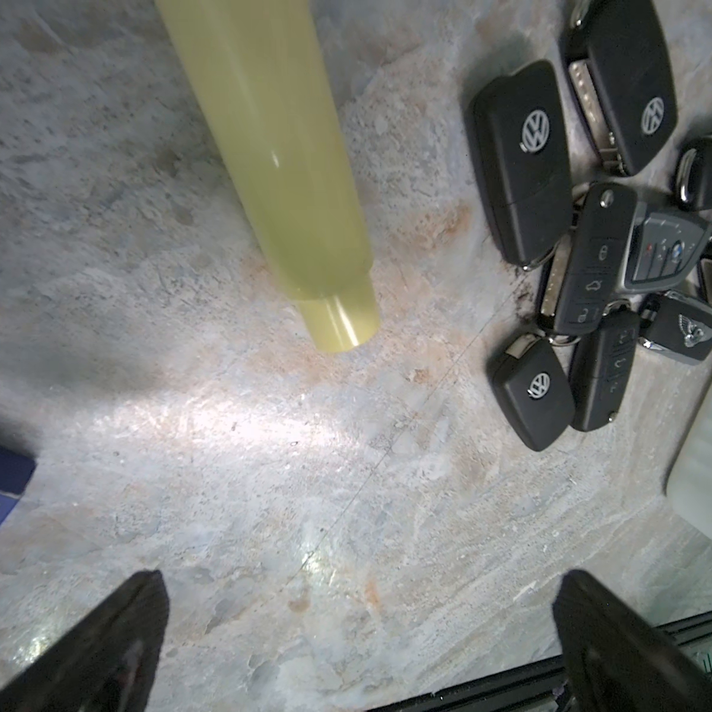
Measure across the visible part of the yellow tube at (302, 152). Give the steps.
True size ≈ 3.0 cm
Edge pixels: (233, 182), (342, 136)
Size in the image = √((342 - 233)² + (182 - 136)²) = 118 px
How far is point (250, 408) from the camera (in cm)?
14.8
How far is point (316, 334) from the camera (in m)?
0.126
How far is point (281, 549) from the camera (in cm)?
17.9
